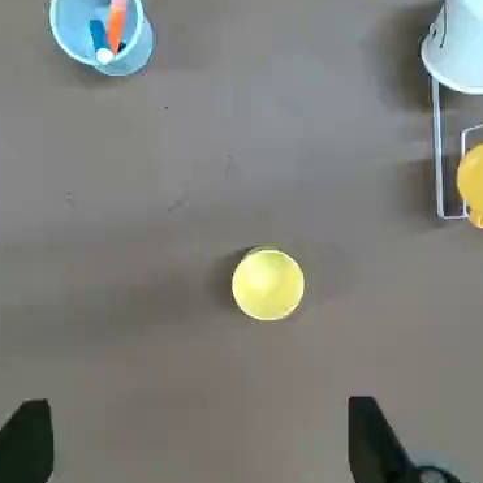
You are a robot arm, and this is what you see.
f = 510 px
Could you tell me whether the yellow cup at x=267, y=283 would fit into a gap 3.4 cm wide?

No

